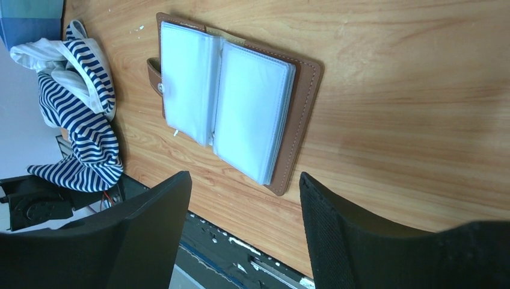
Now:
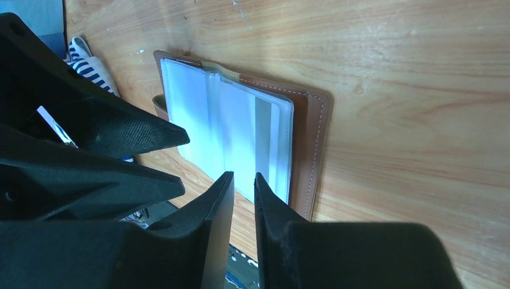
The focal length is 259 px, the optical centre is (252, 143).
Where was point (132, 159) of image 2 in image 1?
[117, 144]
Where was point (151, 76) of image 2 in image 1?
[148, 52]
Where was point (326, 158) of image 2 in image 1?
[309, 106]
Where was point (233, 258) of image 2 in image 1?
[214, 239]
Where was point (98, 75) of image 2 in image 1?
[93, 55]
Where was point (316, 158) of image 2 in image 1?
[300, 107]
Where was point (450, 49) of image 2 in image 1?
out of view
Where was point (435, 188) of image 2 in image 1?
[401, 115]
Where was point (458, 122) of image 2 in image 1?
[417, 50]
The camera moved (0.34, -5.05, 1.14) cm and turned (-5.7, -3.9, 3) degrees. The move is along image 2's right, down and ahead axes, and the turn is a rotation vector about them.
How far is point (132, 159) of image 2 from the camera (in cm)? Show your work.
In image 1: (117, 144)
Lens distortion: small
With the camera's turn undone = (117, 144) rotated by (5.7, 3.9, -3) degrees = (138, 125)
Shift in y = 125 - 159 = -34 px
Pixels from centre = 125 - 143 = -18 px
Depth = (focal length * move down - pixels from centre * move ahead) / shift = (259 * (-5.05) - (-18) * 1.14) / (-34) = (-1307.95 - (-20.52)) / (-34) = -1287.43 / (-34) = 37.9 cm
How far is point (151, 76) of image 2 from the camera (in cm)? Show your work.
In image 1: (148, 52)
Lens distortion: small
With the camera's turn undone = (148, 52) rotated by (5.7, 3.9, -3) degrees = (159, 30)
Shift in y = 30 - 76 = -46 px
Pixels from centre = 30 - 143 = -113 px
Depth = (focal length * move down - pixels from centre * move ahead) / shift = (259 * (-5.05) - (-113) * 1.14) / (-46) = (-1307.95 - (-128.82)) / (-46) = -1179.13 / (-46) = 25.6 cm
